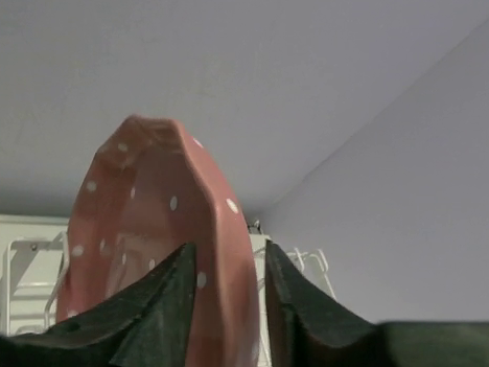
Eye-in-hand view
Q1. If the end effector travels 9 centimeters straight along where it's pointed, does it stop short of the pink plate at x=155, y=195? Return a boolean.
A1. False

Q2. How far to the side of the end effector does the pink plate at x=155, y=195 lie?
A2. Roughly 4.0 centimeters left for the pink plate at x=155, y=195.

